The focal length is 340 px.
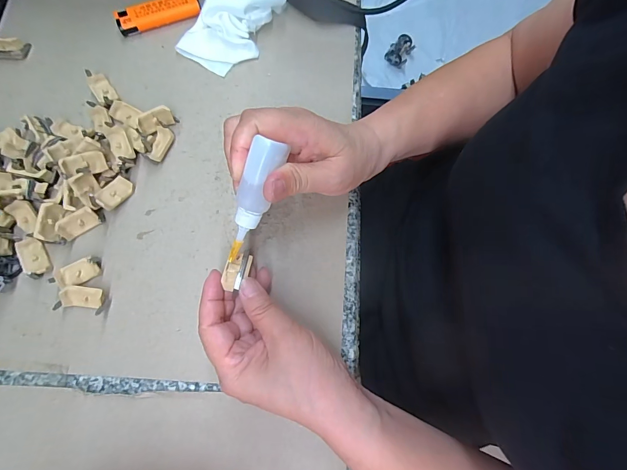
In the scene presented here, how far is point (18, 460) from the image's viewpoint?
0.259 m

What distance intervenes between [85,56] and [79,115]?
6.5cm

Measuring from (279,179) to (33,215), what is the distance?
0.228 metres

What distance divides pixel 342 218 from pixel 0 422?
309 mm

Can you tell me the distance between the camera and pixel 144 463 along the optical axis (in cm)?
25.6

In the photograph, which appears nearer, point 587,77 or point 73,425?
point 587,77

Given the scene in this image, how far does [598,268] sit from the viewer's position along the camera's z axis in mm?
153

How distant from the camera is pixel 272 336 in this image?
0.738 ft

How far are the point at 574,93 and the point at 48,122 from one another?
38.7 cm

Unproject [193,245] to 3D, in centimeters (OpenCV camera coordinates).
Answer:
(-10.2, 0.9, 29.4)

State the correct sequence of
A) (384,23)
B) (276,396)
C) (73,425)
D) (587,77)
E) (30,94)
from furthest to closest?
(384,23)
(30,94)
(73,425)
(276,396)
(587,77)

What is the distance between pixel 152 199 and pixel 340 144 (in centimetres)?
17.8

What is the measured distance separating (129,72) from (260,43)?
13.1 centimetres

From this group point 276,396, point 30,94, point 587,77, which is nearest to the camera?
point 587,77

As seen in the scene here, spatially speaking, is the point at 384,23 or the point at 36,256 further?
the point at 384,23

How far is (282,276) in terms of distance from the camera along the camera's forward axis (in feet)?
0.952

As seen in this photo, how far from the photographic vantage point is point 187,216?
300 millimetres

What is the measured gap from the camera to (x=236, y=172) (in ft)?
0.718

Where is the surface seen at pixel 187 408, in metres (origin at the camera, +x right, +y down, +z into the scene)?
(-0.097, 0.133, 0.265)

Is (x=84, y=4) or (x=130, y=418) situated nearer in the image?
(x=130, y=418)

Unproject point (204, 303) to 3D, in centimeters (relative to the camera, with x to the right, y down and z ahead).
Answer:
(-7.4, 4.6, 23.5)

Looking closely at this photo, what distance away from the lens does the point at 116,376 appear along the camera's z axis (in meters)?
0.272

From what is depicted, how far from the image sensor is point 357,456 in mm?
218
